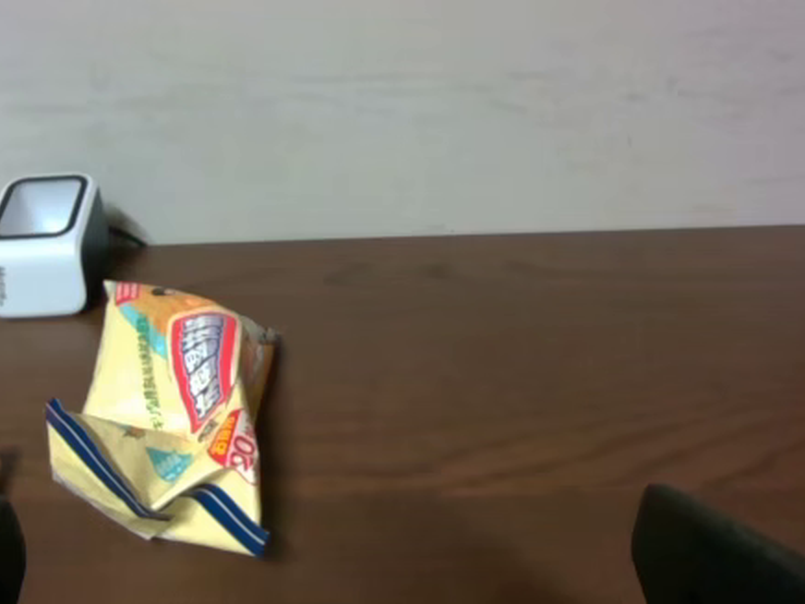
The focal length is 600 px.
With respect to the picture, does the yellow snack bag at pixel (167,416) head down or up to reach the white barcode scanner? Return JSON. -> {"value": "up"}
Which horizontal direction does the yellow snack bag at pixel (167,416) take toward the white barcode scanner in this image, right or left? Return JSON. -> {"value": "left"}
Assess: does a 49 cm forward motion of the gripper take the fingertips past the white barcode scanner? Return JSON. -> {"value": true}
